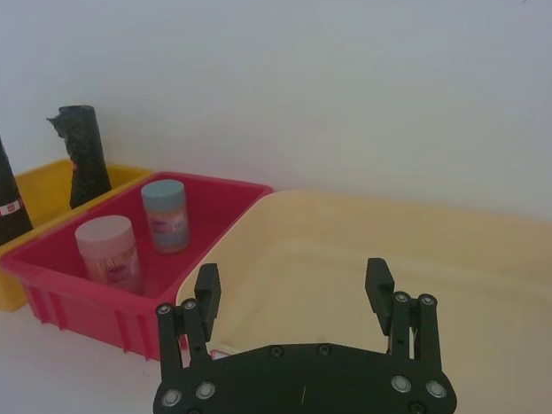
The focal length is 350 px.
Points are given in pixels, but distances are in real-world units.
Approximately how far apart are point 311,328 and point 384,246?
14.0 cm

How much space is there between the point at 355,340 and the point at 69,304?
0.826ft

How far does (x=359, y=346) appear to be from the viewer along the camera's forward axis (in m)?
0.310

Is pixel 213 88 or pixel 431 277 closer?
pixel 431 277

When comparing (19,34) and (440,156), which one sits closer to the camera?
(440,156)

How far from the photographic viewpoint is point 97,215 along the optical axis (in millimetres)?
394

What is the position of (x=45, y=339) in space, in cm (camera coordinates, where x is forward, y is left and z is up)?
(31.8, 21.2, -12.2)

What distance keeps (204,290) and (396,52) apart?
30.9 cm

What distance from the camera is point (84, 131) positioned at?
17.16 inches

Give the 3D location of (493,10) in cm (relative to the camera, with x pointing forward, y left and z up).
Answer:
(30.7, -19.3, 17.4)

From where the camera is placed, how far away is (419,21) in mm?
328

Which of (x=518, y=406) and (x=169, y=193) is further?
(x=169, y=193)

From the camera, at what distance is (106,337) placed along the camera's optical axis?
1.005 feet

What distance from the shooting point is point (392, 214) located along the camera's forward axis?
0.391 m

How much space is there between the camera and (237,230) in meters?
0.349

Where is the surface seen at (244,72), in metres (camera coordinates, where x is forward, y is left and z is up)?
(0.405, 0.037, 0.157)

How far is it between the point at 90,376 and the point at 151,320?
0.294 ft

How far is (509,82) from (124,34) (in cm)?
43.4

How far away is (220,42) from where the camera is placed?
399mm

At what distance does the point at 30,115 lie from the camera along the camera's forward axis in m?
0.559

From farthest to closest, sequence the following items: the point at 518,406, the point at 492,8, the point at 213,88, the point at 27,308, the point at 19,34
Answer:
the point at 19,34, the point at 213,88, the point at 27,308, the point at 492,8, the point at 518,406

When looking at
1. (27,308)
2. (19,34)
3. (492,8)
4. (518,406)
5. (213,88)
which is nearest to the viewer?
(518,406)

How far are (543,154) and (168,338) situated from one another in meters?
0.384
